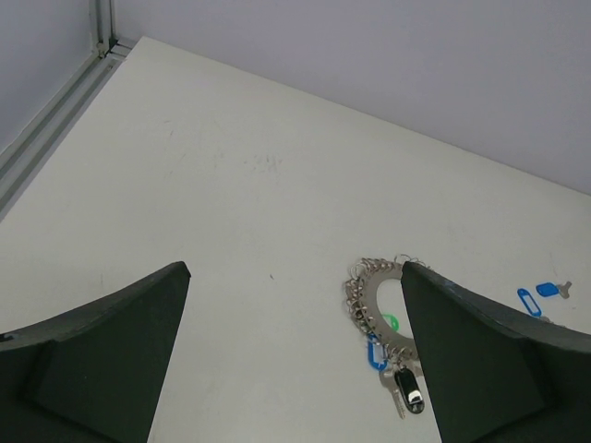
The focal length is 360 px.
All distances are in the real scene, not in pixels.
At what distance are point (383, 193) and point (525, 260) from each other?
0.926 feet

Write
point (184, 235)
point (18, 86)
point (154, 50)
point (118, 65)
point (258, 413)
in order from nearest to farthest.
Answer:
point (258, 413), point (184, 235), point (18, 86), point (118, 65), point (154, 50)

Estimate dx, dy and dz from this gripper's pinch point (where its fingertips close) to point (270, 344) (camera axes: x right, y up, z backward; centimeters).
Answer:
(-2.8, -10.8, -23.7)

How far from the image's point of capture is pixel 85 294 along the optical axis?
0.354 m

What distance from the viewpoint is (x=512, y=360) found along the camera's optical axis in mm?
74

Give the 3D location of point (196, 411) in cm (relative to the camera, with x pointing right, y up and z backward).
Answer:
(-9.2, -16.8, -32.8)

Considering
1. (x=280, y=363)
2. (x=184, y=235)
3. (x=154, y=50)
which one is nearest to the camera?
(x=280, y=363)

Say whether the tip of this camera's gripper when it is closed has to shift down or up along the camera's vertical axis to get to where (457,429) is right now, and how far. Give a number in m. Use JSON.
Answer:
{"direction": "down", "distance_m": 0.039}

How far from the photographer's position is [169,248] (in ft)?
1.352

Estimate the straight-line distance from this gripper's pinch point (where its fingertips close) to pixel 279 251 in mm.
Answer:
312

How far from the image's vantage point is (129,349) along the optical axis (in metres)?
0.098

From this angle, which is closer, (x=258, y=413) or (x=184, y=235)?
(x=258, y=413)

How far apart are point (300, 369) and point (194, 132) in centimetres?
36.2

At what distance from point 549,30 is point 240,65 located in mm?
532

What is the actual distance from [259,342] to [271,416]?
7.2 centimetres

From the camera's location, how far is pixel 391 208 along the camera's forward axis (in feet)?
1.915

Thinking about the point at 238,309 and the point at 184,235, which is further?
the point at 184,235

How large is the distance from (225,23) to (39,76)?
11.79 inches

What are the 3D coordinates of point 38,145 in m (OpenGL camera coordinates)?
(-0.333, 0.105, -0.460)

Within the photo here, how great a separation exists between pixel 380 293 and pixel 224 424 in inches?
9.79

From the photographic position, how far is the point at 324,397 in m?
0.374

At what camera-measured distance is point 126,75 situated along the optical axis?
21.95 inches

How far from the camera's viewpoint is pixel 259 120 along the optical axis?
600 mm

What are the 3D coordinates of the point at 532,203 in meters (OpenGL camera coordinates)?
(0.491, 0.050, -0.749)

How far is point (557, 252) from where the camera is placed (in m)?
0.676

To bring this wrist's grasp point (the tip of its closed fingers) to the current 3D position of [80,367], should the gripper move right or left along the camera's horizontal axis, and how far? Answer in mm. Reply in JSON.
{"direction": "left", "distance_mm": 45}
